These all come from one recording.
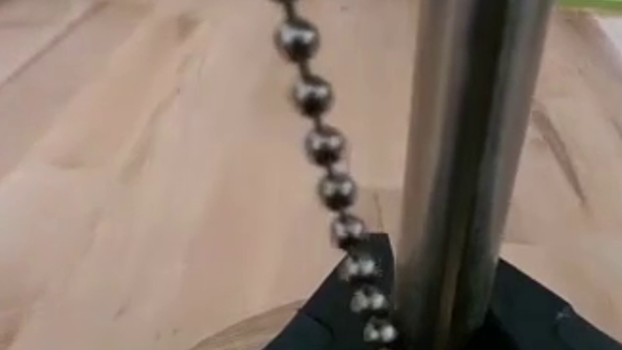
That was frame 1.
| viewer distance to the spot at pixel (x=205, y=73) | 13in |
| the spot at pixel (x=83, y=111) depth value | 12in |
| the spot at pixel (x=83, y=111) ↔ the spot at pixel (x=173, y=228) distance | 4in |
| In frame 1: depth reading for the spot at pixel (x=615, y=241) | 9in |
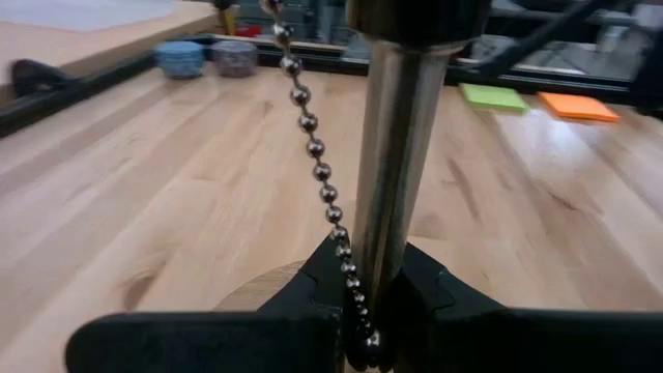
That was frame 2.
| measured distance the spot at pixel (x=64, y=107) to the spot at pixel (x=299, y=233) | 11in |
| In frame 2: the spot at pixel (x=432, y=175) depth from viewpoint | 11in |
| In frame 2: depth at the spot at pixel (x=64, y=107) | 13in |
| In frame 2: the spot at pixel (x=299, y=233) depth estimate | 9in |
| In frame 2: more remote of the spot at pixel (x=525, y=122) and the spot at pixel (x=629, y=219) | the spot at pixel (x=525, y=122) |
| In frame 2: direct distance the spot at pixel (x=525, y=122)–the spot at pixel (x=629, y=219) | 6in |
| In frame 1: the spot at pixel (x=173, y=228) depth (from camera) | 9in |
